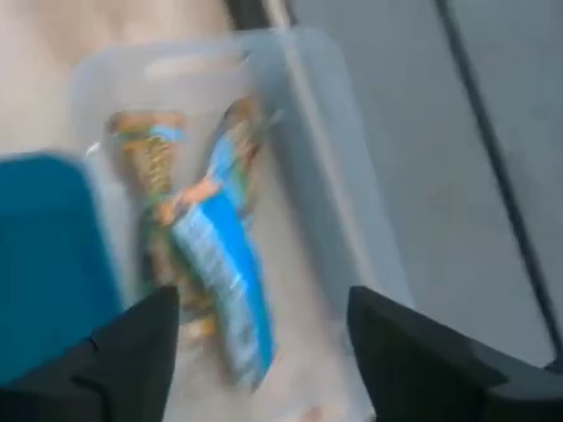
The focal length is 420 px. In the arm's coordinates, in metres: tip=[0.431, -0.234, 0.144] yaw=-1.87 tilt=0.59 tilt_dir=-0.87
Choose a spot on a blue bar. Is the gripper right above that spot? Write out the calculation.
Blue bar: pixel (224, 272)
Going straight down, the gripper lands at: (154, 290)
Offset right in the picture ≈ 0.030 m
Offset up in the picture ≈ 0.010 m
Picture right, in the arm's axes = (cos(yaw), sin(yaw)) = (cos(-1.87), sin(-1.87)) = (-0.295, -0.956)
Picture up, in the arm's axes = (-sin(yaw), cos(yaw)) = (0.956, -0.295)
Move = offset right · picture right + offset up · picture up = 0.030 · (-0.295, -0.956) + 0.010 · (0.956, -0.295) = (0.001, -0.032) m
New position = tip + move = (0.431, -0.234) + (0.001, -0.032) = (0.432, -0.266) m
Distance to move = √(0.001² + (-0.032)²) = 0.032 m
Lined up (within 0.02 m)? 0.032 ≥ 0.02, so no
